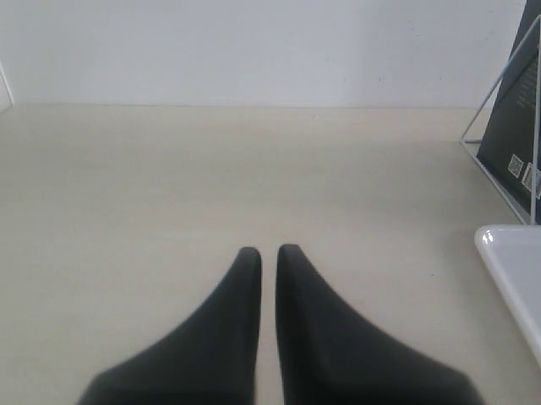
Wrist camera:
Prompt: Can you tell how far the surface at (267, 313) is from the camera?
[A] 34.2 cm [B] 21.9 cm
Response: A

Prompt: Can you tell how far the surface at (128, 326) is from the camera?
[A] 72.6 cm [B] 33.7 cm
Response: B

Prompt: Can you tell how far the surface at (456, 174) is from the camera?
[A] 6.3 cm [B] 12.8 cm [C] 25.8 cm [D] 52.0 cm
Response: D

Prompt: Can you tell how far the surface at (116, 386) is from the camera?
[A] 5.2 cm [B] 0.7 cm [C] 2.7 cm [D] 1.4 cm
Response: A

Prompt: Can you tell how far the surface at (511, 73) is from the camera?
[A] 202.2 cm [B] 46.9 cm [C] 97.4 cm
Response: B

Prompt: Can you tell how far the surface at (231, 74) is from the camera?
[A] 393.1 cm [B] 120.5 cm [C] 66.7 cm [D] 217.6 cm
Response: C

